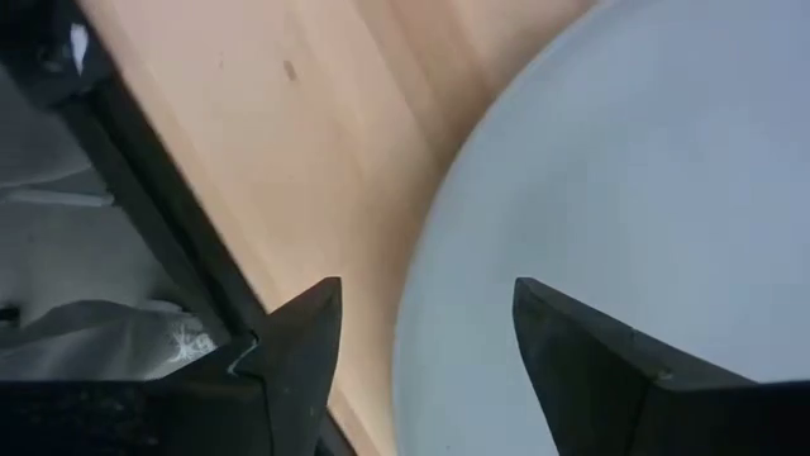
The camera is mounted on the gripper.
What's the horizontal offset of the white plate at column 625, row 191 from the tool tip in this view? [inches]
It comes to 2.5in to the right.
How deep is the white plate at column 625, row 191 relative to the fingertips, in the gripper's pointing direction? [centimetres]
Close to 3.7cm.
